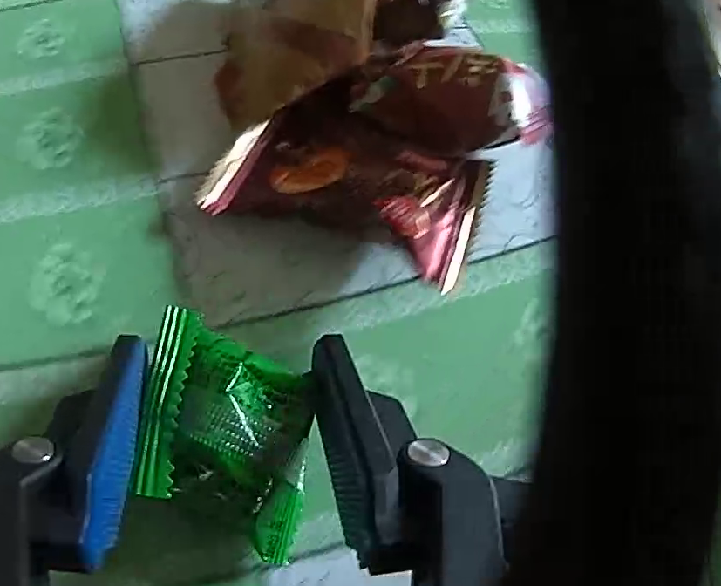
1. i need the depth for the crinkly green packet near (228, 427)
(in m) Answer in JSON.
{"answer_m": 0.111}
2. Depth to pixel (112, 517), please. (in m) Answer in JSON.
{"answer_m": 0.073}
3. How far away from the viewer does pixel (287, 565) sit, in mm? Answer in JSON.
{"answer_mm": 114}
